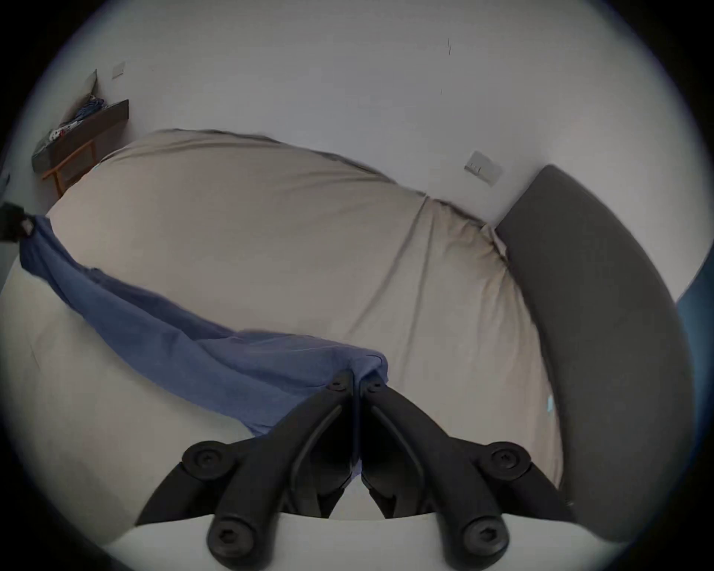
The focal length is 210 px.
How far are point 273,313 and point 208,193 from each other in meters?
0.39

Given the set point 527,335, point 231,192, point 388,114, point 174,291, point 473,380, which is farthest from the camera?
point 388,114

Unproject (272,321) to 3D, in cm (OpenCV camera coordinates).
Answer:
(-13.3, 5.6, 31.3)

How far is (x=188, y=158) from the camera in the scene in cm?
48.9

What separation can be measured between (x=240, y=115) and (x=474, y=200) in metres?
1.15

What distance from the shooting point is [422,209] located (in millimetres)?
754

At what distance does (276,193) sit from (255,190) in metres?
0.06

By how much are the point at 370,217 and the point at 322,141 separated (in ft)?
1.55

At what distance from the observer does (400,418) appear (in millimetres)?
67

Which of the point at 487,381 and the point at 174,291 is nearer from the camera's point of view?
the point at 174,291

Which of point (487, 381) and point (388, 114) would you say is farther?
point (388, 114)

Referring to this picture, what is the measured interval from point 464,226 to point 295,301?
31.01 inches

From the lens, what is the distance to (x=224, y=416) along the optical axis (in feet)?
0.66

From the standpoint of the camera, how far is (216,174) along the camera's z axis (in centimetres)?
48.0

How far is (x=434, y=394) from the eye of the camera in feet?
1.06

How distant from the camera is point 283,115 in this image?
2.128ft

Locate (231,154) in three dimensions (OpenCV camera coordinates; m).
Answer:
(-0.442, -0.461, 0.569)

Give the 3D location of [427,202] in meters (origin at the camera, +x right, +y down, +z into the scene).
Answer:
(0.300, -0.354, 0.824)

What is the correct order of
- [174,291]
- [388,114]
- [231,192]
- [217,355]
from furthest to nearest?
1. [388,114]
2. [231,192]
3. [174,291]
4. [217,355]

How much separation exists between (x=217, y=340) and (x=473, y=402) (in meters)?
0.45

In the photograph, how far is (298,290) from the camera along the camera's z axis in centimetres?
36.2

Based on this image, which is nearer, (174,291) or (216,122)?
(174,291)

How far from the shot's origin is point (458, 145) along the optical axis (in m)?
0.69
